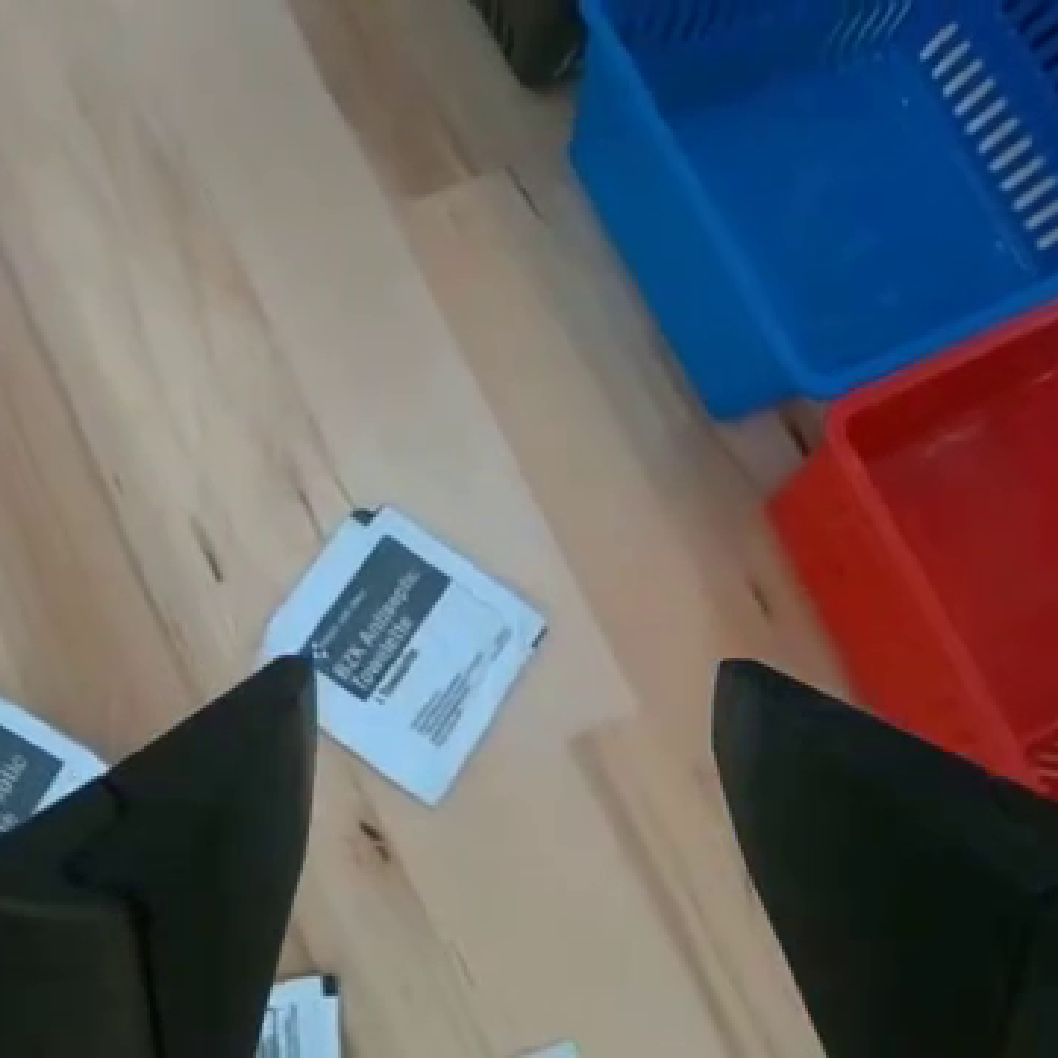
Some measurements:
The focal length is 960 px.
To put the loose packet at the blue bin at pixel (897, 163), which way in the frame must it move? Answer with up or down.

up

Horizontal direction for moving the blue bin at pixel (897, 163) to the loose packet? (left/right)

left

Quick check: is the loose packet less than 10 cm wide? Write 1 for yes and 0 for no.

1

